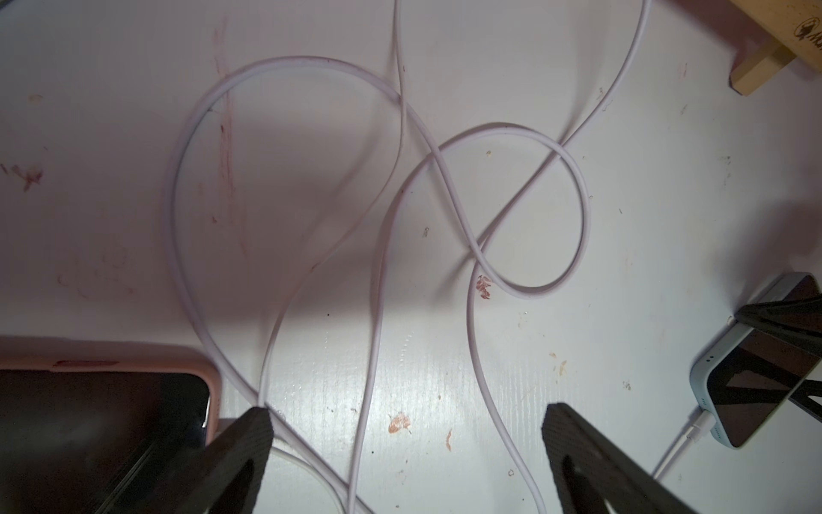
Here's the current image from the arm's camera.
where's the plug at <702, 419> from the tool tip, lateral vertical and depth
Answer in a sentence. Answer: Your fingertips get to the plug at <702, 419> if you move the hand 23.0 cm to the right, 12.0 cm down and 8.3 cm forward.
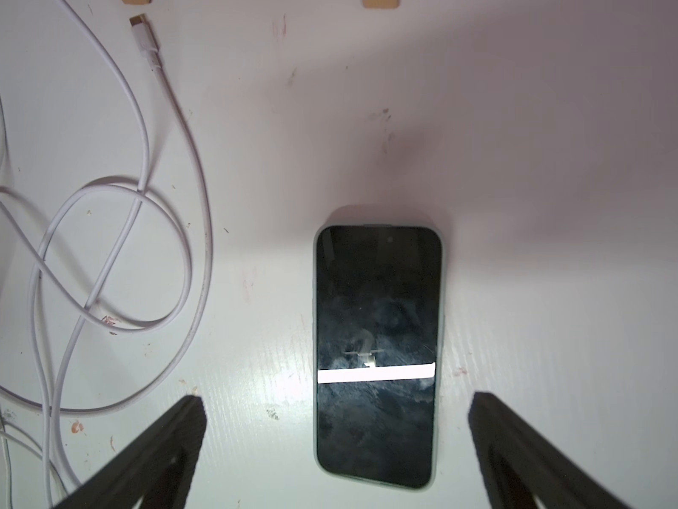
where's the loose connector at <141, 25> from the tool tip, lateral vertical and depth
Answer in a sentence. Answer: Your fingertips get to the loose connector at <141, 25> if you move the hand 12.6 cm to the left, 12.6 cm up and 16.2 cm forward.
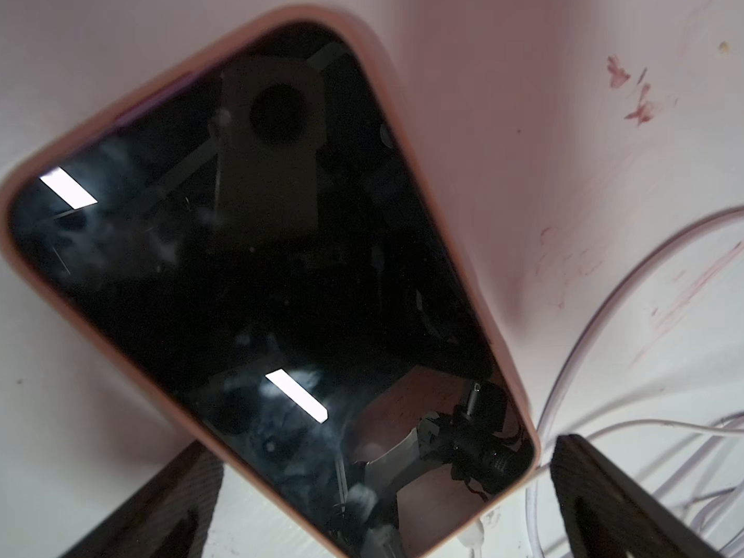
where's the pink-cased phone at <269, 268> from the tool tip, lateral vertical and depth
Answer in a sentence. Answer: Your fingertips get to the pink-cased phone at <269, 268> if you move the hand 2.8 cm to the left, 4.8 cm up and 0.9 cm forward.
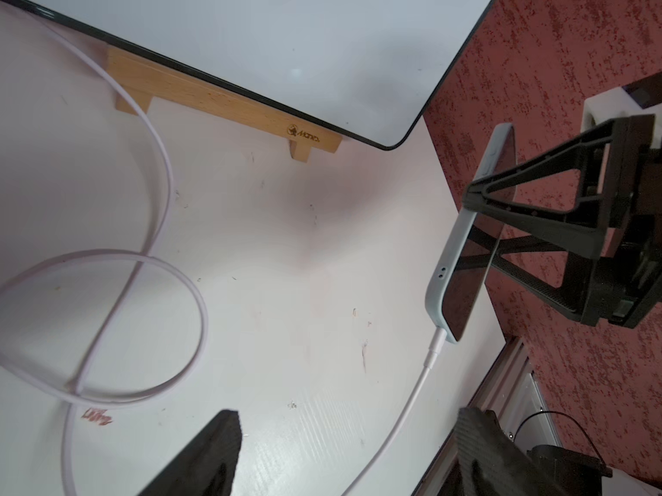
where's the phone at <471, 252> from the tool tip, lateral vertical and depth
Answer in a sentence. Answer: Your fingertips get to the phone at <471, 252> if you move the hand 8.3 cm to the right, 0.1 cm up and 11.4 cm forward.
